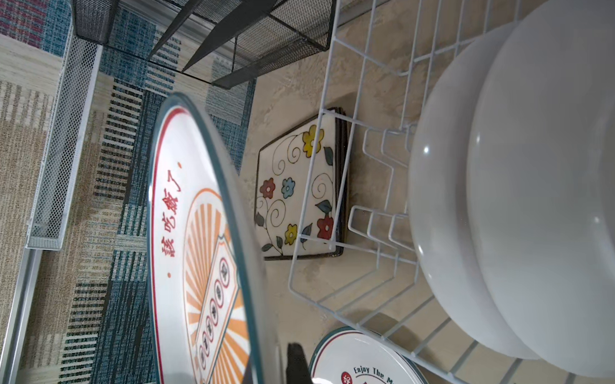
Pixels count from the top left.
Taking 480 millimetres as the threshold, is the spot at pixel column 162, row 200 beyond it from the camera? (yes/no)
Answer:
No.
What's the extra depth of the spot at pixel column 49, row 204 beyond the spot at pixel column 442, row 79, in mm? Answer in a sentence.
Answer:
The front-to-back separation from the spot at pixel column 442, row 79 back to the spot at pixel column 49, row 204 is 310 millimetres.
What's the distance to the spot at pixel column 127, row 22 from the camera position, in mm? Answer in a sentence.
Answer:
The range from the camera to the spot at pixel column 127, row 22 is 597 millimetres.
